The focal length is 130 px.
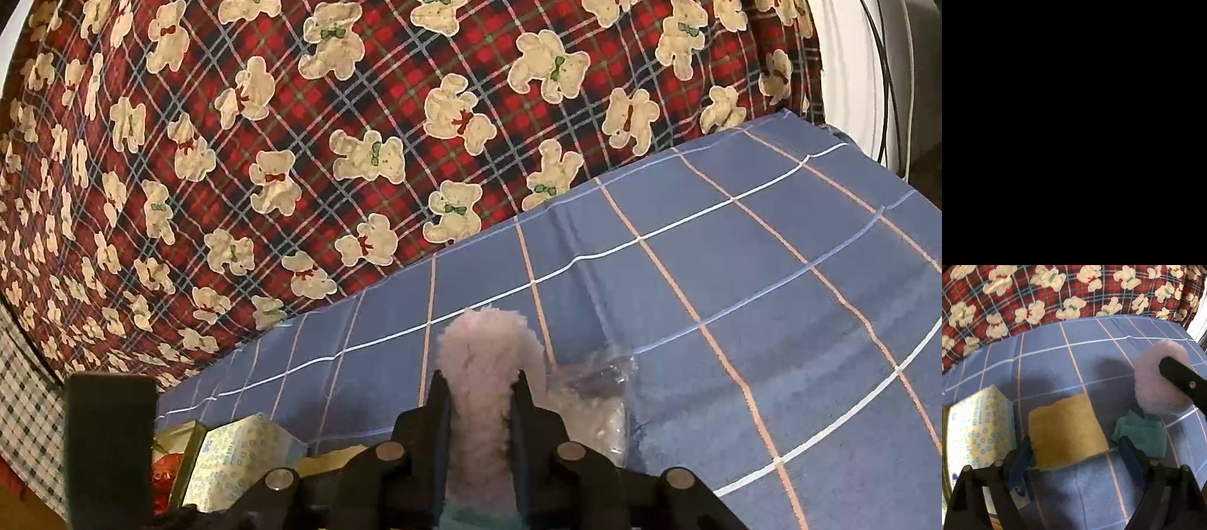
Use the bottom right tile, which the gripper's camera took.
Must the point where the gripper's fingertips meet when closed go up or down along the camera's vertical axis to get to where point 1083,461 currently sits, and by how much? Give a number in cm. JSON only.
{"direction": "down", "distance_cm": 2.6}

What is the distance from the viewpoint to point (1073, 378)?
0.172m

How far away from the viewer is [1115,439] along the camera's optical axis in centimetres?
12.4

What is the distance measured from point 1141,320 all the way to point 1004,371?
0.361 metres

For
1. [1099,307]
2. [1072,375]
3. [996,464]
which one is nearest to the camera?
[996,464]

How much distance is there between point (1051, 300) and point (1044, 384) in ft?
0.666

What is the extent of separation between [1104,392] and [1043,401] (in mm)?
79

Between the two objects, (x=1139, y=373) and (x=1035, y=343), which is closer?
(x=1139, y=373)

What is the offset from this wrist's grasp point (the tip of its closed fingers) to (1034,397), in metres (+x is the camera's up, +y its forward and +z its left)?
(0.043, 0.031, 0.055)

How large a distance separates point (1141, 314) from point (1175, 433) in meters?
0.342

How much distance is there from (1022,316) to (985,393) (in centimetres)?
21.9

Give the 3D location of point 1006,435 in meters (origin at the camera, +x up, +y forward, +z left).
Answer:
(-0.039, 0.111, 0.070)

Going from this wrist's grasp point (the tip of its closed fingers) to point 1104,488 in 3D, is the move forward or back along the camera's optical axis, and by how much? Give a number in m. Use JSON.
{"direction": "back", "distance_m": 0.026}

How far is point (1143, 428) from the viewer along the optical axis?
0.121 metres

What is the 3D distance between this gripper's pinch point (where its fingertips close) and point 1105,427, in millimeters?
35

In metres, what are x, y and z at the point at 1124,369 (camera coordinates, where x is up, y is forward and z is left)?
(0.043, 0.177, -0.076)

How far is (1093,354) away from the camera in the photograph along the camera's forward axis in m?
0.196

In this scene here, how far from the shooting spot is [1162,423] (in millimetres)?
133

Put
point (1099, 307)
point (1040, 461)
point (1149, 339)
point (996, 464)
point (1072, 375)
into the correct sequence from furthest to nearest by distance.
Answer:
point (1099, 307), point (1149, 339), point (1072, 375), point (1040, 461), point (996, 464)

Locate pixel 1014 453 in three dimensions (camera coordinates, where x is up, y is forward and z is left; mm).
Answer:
(-41, 78, 46)

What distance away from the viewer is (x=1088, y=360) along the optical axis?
0.621 ft

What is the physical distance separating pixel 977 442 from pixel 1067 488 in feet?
0.328

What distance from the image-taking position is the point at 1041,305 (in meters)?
0.218

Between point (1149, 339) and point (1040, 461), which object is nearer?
point (1040, 461)

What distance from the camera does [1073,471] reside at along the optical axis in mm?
114

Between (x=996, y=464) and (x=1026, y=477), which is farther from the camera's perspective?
(x=1026, y=477)

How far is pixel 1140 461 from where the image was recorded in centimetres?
6.7
